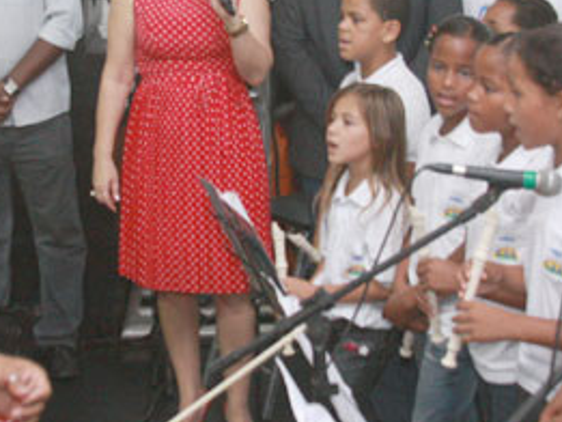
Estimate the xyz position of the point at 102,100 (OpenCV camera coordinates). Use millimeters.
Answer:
(-533, -331, 3534)

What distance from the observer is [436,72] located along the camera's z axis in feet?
9.75

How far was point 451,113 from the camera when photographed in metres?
2.96

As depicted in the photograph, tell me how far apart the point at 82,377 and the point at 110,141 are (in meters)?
1.20

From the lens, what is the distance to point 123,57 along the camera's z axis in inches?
138

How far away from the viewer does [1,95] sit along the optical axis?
13.4ft

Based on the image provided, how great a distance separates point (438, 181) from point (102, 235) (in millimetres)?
2140

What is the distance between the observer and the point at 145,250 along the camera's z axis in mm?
3539

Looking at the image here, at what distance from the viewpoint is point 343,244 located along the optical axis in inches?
115

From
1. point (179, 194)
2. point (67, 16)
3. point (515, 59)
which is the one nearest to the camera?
point (515, 59)

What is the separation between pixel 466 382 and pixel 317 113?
122 centimetres

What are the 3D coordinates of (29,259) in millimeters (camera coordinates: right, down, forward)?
(-987, 191, 4652)

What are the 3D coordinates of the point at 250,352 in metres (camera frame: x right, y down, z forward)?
(-0.05, 0.24, 2.07)

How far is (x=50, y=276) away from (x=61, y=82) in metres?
0.71

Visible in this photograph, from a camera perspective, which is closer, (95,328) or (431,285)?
(431,285)

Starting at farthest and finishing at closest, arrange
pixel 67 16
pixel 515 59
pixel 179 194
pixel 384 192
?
pixel 67 16
pixel 179 194
pixel 384 192
pixel 515 59

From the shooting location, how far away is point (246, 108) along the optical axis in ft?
11.5

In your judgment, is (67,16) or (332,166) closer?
(332,166)

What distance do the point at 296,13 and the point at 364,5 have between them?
21.8 inches

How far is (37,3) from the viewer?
4215 mm

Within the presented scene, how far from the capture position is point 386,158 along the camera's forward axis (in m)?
2.94

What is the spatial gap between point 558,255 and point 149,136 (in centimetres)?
155
